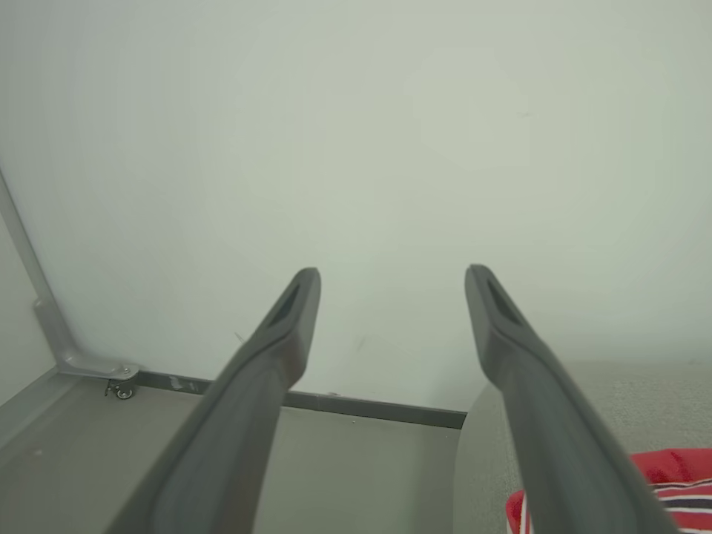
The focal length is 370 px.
(1) From the camera, how far is the point at column 197, row 432?
Options: 9.3 cm | 6.6 cm
Solution: 6.6 cm
(2) Need to know how much deeper the point at column 509, row 495 is than the point at column 537, row 480.
Options: 10.7 cm | 22.0 cm
Solution: 22.0 cm
(3) Which would the camera see as farther away: the point at column 586, row 320 or the point at column 711, row 162?
Options: the point at column 711, row 162 | the point at column 586, row 320
Solution: the point at column 586, row 320
(4) Say the depth of the point at column 245, row 295.
Options: 74.6 cm | 48.9 cm
Solution: 74.6 cm
(5) Could you estimate how far the point at column 4, row 339 is from the camera?
Options: 53.3 cm | 115.7 cm | 78.5 cm
Solution: 78.5 cm
(6) Estimate the distance that separates the point at column 537, row 480 and the point at column 711, row 162.
Options: 59.2 cm | 33.0 cm
Solution: 59.2 cm
